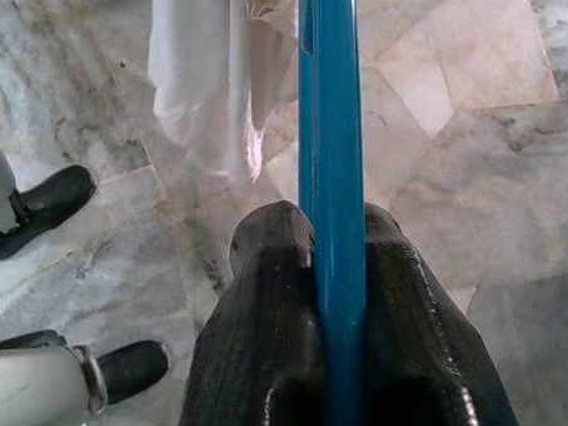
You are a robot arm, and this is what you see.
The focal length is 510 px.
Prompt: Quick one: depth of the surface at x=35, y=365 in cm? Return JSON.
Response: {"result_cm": 32.7}

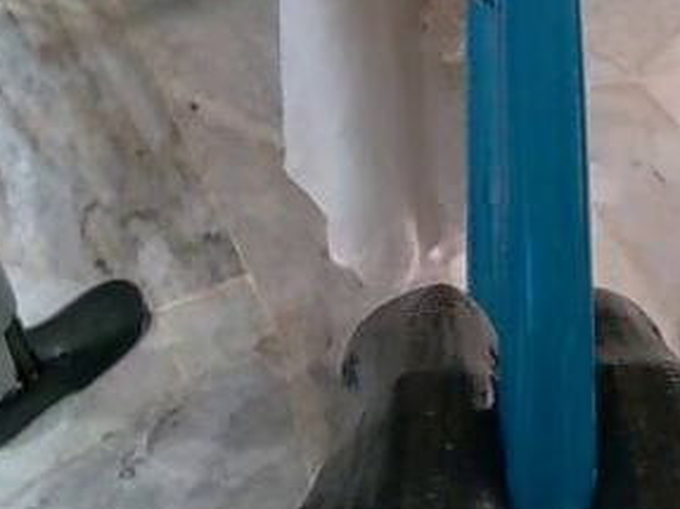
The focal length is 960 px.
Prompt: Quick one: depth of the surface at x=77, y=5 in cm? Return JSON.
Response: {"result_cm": 97.6}

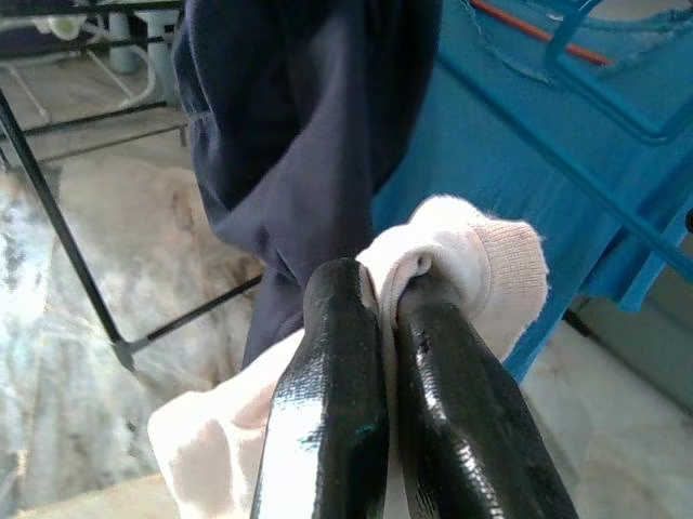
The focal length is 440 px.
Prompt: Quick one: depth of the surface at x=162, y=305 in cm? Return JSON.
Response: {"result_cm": 88.9}

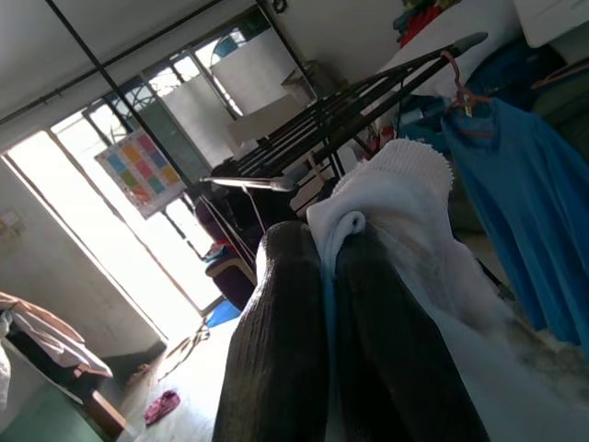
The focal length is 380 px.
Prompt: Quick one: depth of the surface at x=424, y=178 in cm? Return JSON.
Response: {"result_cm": 10.4}

